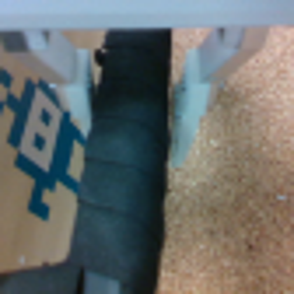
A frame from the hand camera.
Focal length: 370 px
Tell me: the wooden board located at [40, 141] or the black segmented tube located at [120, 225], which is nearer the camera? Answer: The black segmented tube
